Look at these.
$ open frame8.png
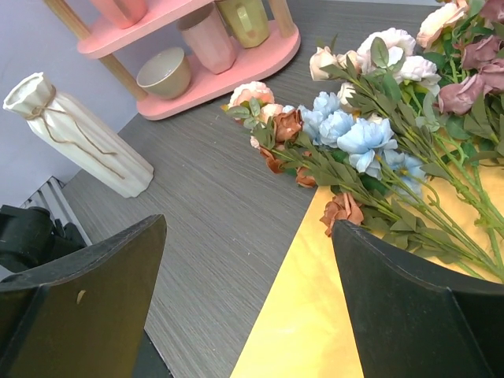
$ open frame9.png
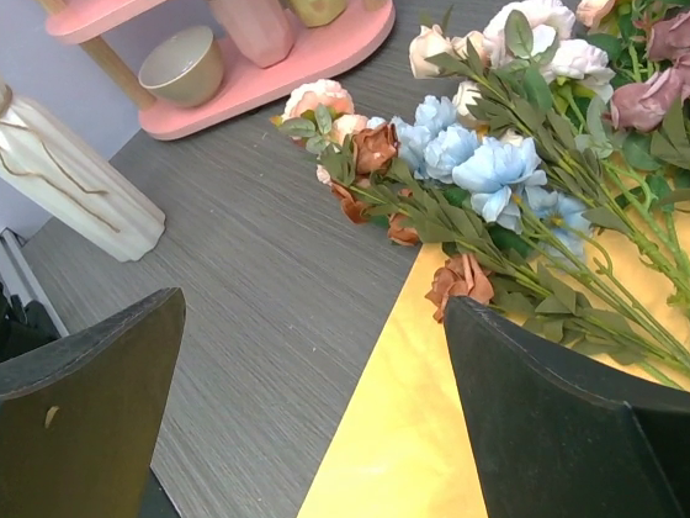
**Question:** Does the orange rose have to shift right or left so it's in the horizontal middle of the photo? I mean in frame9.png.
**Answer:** Left

